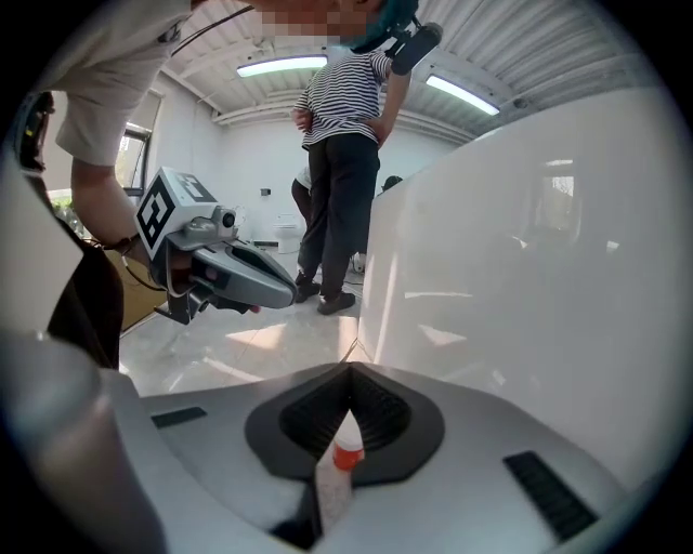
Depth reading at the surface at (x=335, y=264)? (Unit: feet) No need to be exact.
approx. 3 feet

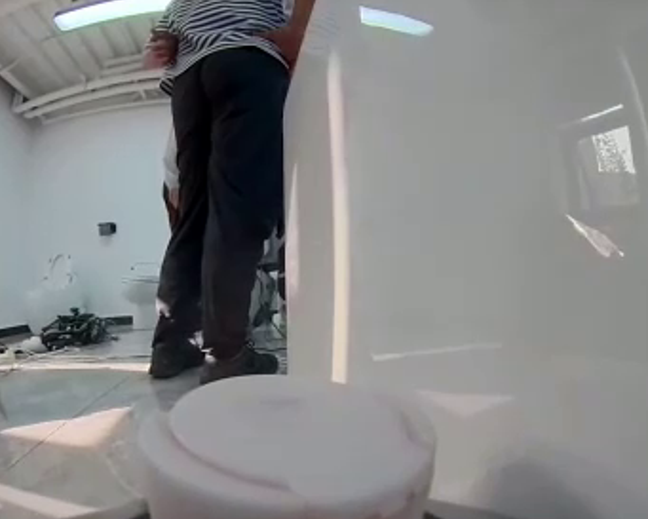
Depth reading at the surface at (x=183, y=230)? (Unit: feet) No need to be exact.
approx. 3 feet

